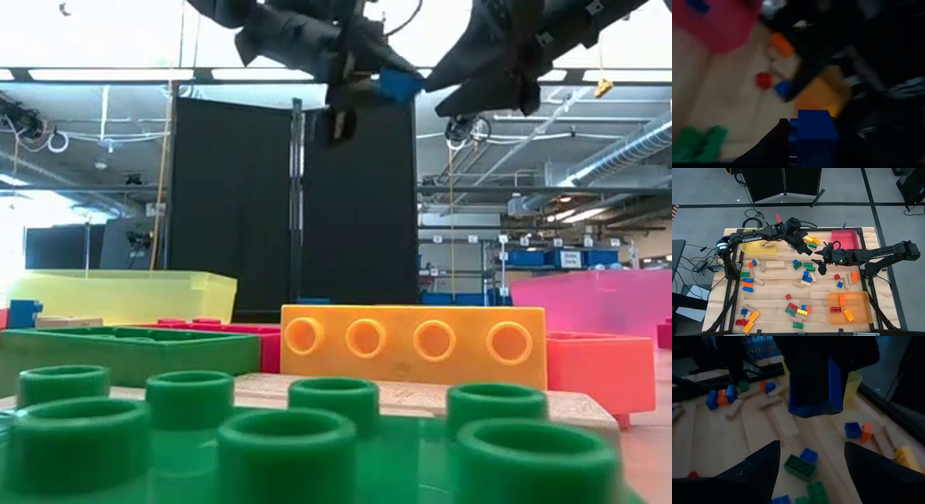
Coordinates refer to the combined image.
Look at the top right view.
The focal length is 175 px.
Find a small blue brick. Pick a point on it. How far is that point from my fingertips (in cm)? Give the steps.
Where the fingertips would meet: pixel (809, 129), depth ≈ 11.0 cm
Small blue brick: pixel (815, 146), depth ≈ 8.0 cm
Forward = object depth - fingertip depth = 8.0 - 11.0 = -3.0 cm
Right of the fingertips ≈ 0.0 cm
Down from the fingertips ≈ 0.3 cm
Total distance = sqrt(forward^2 + right^2 + down^2) = sqrt((-3.0)^2 + 0.0^2 + 0.3^2) = 3.0 cm
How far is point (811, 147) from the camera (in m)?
0.080
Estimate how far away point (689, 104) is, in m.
0.287
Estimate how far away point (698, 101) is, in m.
0.298
